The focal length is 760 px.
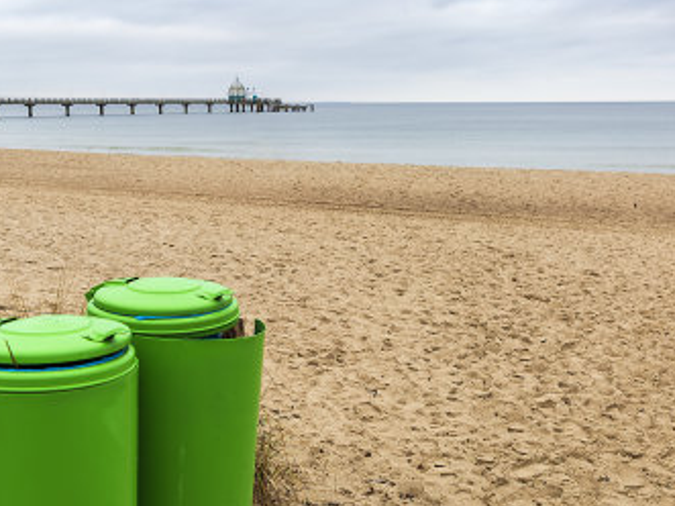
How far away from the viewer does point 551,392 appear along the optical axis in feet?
16.9

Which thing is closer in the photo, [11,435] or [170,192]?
[11,435]

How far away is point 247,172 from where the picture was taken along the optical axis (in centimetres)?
2135

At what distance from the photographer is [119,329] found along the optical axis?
199 centimetres

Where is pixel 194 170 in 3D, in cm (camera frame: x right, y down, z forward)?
(-411, -237, 2153)

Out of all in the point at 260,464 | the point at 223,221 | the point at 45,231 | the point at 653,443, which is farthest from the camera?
the point at 223,221

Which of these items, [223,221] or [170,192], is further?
[170,192]

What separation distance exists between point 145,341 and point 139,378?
0.42 feet

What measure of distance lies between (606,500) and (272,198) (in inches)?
473

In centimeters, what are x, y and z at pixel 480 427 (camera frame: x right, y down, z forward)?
(85, 105, 457)

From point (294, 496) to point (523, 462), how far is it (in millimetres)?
1323

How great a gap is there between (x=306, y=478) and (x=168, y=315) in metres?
1.94

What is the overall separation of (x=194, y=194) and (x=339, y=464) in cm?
1211

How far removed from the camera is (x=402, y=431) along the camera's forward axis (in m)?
4.49

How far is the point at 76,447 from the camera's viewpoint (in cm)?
176

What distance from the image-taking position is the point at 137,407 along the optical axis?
218 centimetres

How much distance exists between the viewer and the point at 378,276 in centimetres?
832

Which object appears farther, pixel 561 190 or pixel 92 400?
pixel 561 190

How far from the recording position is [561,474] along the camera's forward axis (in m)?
4.04

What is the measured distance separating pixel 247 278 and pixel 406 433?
3.76m

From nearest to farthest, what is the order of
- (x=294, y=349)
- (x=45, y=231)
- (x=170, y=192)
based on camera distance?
1. (x=294, y=349)
2. (x=45, y=231)
3. (x=170, y=192)

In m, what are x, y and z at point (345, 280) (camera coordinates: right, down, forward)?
(0.08, 0.29, 8.04)

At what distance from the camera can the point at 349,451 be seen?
4.20 meters
